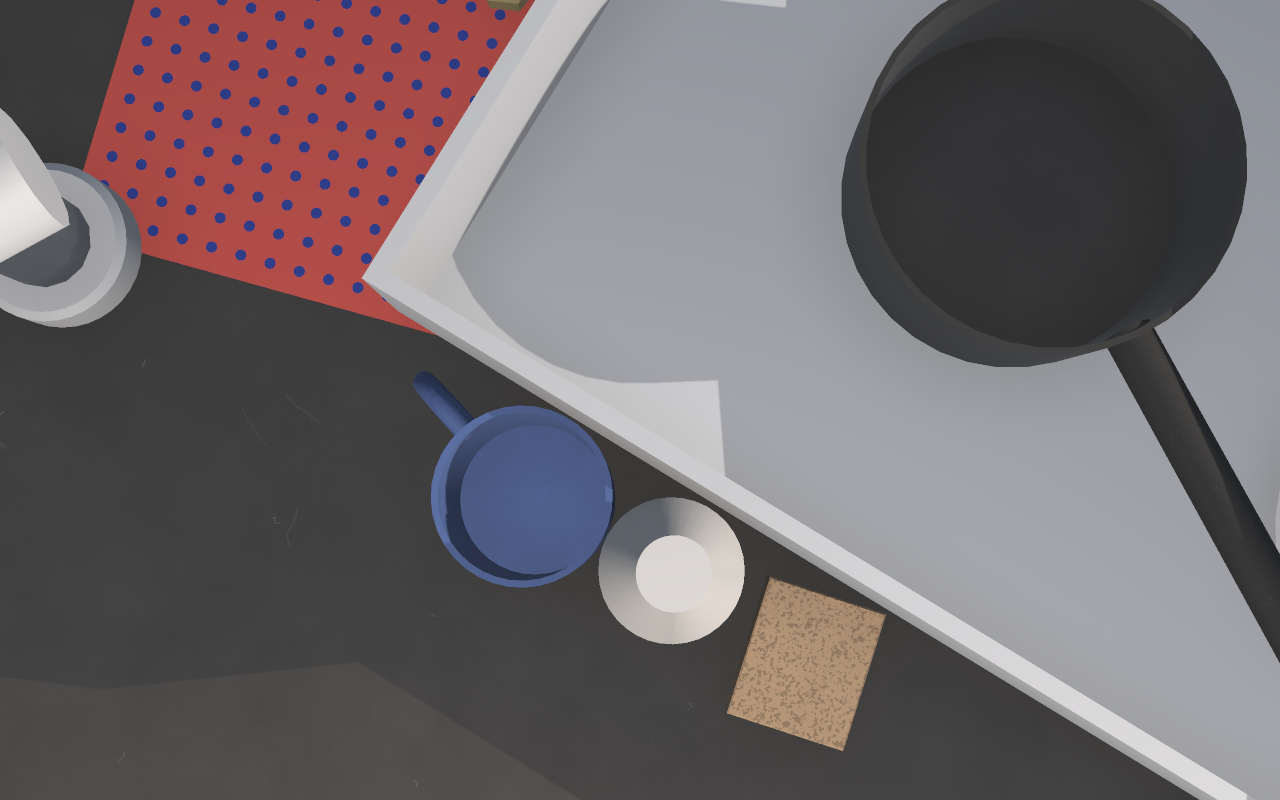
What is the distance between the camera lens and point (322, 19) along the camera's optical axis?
2.985 feet

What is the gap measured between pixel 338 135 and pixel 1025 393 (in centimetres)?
35.8

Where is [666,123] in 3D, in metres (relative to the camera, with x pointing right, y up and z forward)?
(0.013, 0.135, 0.904)

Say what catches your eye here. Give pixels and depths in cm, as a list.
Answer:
- pot (1062,212): 89.7 cm
- bottle (671,570): 71.9 cm

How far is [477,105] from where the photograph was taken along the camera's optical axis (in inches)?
30.93

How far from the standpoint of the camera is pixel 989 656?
770 millimetres

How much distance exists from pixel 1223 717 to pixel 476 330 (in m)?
0.41

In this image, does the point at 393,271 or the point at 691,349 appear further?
the point at 691,349

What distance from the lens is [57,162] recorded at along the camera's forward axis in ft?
2.97

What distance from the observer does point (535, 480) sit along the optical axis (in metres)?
0.89

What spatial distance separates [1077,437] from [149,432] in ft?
1.48

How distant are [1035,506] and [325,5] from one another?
1.395 feet

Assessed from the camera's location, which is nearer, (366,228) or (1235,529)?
(1235,529)

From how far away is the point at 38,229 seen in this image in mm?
756

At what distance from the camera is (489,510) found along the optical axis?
891mm

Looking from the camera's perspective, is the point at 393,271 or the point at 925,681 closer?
the point at 393,271

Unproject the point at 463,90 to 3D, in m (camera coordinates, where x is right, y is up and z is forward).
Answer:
(-0.087, 0.152, 0.908)

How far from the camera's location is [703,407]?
89.4cm
